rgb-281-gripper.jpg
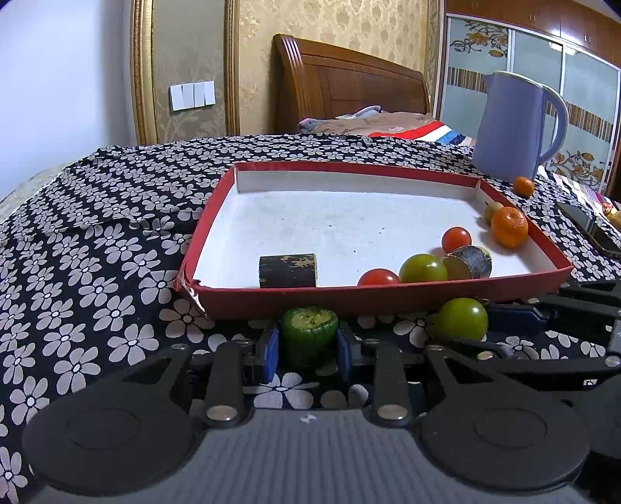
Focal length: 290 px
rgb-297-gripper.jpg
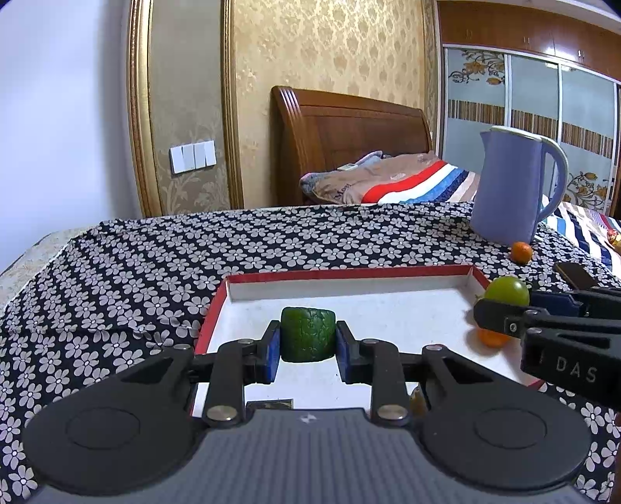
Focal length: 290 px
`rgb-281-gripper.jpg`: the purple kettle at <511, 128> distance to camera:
42.8 centimetres
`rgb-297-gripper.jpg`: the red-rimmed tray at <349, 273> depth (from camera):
33.4 centimetres
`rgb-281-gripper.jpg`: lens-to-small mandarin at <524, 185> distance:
40.3 centimetres
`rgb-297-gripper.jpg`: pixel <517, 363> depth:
23.2 centimetres
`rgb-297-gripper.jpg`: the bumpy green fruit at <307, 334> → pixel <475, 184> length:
211.9 centimetres
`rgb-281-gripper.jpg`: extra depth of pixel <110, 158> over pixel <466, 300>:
32.4 centimetres
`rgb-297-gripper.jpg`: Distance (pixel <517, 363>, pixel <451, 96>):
365.3 centimetres
